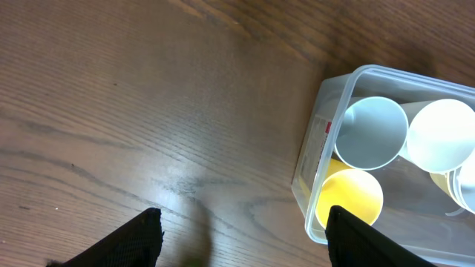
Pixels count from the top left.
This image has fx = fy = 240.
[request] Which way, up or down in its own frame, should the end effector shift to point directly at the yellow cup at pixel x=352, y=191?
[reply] down
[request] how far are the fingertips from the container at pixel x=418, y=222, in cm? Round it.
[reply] ~41 cm
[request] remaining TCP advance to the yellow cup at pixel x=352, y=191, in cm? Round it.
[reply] ~15 cm
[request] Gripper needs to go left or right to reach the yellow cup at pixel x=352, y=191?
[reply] right
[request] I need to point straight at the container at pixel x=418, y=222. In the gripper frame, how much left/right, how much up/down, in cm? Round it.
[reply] right 28 cm and down 22 cm
